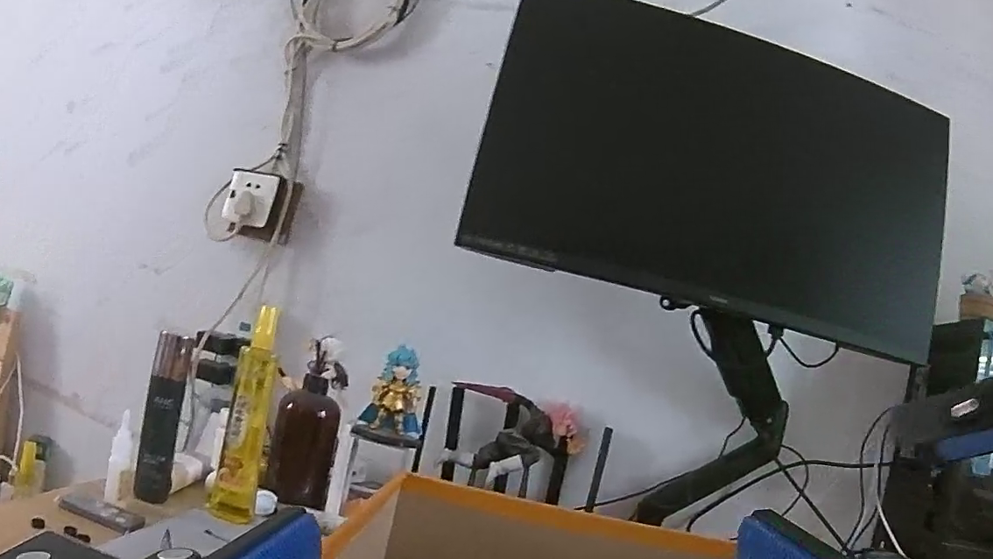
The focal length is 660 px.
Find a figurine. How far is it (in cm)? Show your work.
Pixel: (392, 406)
Endpoints: (385, 431), (418, 361)
Apparent size = sqrt((418 - 385)^2 + (431 - 361)^2) = 77 px
True size: about 8.3 cm
Distance = focal length * true size / apparent size = 660 * 8.3 / 77 = 71.1 cm
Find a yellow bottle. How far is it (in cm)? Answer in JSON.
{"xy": [246, 429], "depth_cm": 55.4}
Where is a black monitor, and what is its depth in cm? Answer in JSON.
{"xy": [689, 160], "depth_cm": 68.2}
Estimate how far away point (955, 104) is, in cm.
94.2
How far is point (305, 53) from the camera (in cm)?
91.8
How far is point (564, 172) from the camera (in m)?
0.676
